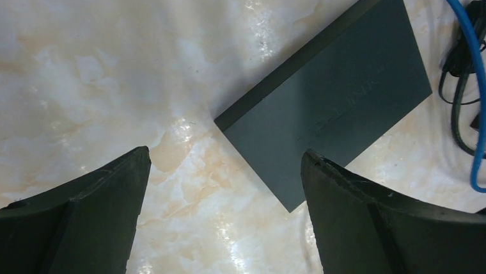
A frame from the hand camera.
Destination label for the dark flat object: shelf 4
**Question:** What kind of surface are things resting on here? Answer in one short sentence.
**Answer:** They are on a pale, glossy surface with a cream and tan marbled pattern.

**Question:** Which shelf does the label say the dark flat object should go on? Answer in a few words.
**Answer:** Shelf 4

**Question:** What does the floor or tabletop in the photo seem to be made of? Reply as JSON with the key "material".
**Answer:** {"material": "marble or marble-look tile"}

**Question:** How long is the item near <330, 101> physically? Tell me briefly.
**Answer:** Roughly 6.2 inches.

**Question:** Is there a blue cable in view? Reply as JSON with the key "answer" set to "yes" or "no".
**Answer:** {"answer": "yes"}

